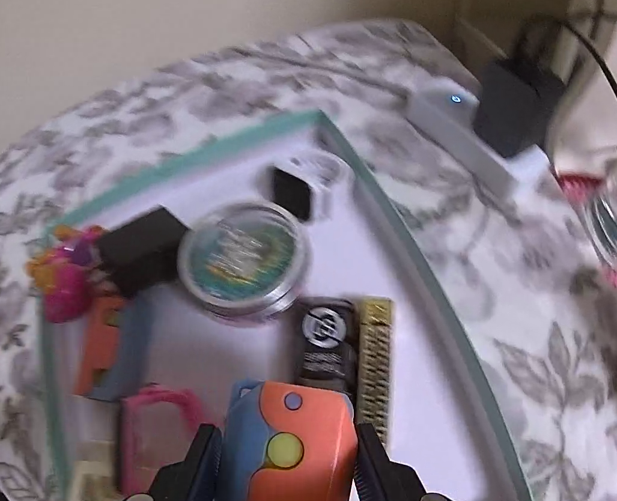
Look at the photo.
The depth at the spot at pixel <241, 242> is 20 cm.
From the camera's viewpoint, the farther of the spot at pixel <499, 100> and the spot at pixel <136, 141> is the spot at pixel <136, 141>.
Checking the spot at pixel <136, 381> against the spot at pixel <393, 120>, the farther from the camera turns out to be the spot at pixel <393, 120>.
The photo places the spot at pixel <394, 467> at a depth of 9 cm.
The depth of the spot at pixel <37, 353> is 21 cm.
